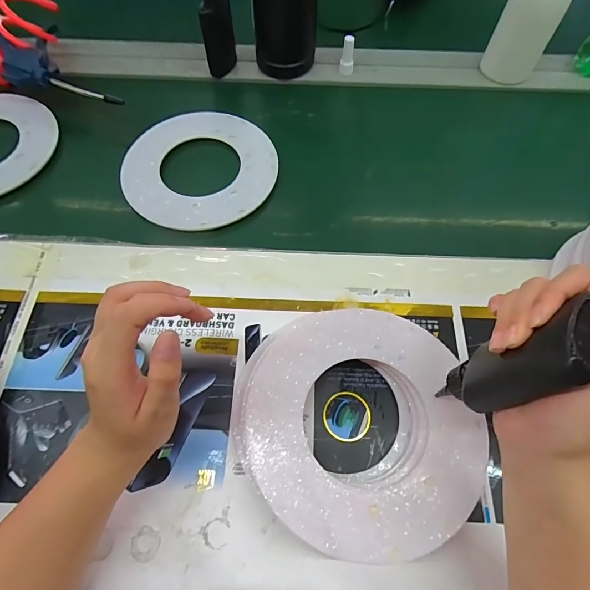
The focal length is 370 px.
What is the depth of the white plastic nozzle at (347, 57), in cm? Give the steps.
Edges: (348, 34), (345, 75)
Physical size ≈ 6.0 cm
Apparent size = √((348 − 345)² + (75 − 34)²) = 41 px
Depth = focal length × physical size / apparent size = 370 × 6.0 / 41 = 54.1 cm
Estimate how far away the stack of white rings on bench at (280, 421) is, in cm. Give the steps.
Edges: (230, 434), (488, 434)
Physical size ≈ 22.5 cm
Apparent size = 488 − 230 = 258 px
Depth = focal length × physical size / apparent size = 370 × 22.5 / 258 = 32.3 cm
